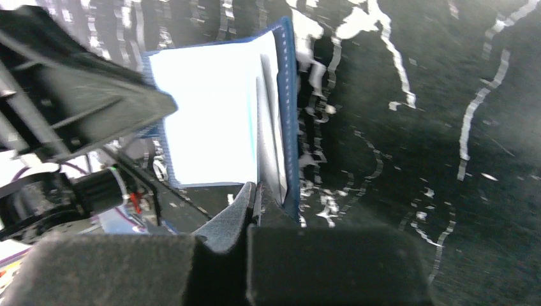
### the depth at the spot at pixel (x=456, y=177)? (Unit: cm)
about 12.5 centimeters

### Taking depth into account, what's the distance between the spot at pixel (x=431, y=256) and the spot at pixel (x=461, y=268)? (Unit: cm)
about 1.3 centimeters

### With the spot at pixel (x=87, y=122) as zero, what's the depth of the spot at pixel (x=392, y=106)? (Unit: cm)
about -6.0 centimeters

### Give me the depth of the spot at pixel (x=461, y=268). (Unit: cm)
about 13.6 centimeters

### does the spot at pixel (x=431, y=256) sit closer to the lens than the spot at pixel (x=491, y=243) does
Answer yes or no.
no

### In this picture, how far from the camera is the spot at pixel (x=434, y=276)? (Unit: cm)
about 14.7 centimeters

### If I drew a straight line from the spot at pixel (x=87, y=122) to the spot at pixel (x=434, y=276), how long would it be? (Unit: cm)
about 23.9 centimeters

